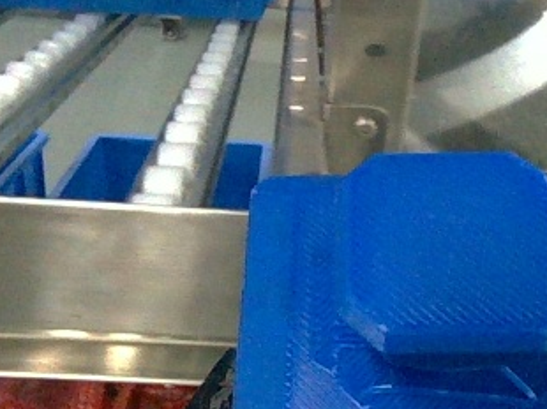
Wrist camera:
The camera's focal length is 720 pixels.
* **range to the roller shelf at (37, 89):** 57 cm.
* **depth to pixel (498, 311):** 6 cm.
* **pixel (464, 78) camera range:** 76 cm.
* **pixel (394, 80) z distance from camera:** 41 cm.
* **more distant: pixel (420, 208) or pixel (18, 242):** Pixel (18, 242).
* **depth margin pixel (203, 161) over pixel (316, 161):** 8 cm.
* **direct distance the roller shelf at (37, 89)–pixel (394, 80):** 30 cm.
